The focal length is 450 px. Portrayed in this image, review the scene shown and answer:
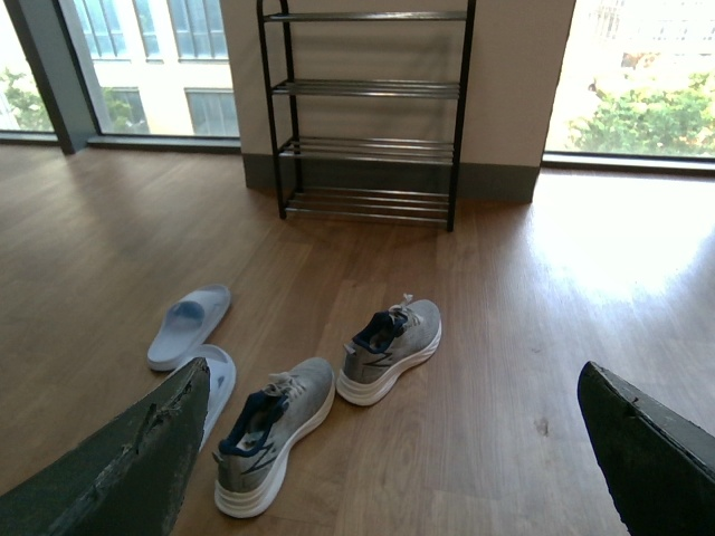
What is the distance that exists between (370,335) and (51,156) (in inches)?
72.57

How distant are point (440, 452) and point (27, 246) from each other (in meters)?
1.235

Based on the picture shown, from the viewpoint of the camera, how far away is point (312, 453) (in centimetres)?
66.4

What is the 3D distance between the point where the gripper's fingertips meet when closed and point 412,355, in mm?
686

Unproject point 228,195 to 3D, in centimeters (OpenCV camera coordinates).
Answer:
(-43.1, -25.9, 148.4)

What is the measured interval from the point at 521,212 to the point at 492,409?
0.788 metres

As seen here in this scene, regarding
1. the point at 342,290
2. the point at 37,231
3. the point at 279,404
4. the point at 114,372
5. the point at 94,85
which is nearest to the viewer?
the point at 279,404

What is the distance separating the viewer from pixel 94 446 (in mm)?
71

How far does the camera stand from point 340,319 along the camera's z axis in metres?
0.921

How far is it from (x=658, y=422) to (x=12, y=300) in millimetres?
1251

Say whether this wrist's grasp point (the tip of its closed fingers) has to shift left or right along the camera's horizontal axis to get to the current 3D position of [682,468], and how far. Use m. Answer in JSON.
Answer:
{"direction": "right", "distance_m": 0.044}

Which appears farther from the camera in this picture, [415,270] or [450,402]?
[415,270]

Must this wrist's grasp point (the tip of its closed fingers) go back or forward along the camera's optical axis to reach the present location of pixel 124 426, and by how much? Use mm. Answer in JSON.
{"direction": "back", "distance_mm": 25}

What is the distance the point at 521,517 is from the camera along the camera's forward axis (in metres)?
0.579

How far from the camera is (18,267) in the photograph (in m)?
1.128

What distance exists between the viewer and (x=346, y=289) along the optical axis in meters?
1.008

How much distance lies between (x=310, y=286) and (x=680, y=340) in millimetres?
760

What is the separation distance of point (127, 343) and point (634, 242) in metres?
1.247

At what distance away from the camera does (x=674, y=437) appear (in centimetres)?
7.3

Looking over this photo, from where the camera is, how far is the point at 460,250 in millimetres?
1148

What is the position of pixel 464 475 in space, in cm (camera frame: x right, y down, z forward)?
(15.2, 28.9, 63.2)

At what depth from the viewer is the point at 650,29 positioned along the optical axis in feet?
4.981

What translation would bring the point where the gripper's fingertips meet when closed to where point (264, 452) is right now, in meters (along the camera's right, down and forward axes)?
(-0.132, 0.216, 0.489)

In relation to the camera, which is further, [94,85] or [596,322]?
[94,85]

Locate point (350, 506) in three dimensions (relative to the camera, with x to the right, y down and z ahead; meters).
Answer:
(-0.010, 0.315, 0.598)

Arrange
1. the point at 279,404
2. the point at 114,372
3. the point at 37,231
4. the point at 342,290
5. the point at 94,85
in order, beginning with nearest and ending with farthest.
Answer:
1. the point at 279,404
2. the point at 114,372
3. the point at 342,290
4. the point at 37,231
5. the point at 94,85

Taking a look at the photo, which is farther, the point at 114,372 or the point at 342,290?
the point at 342,290
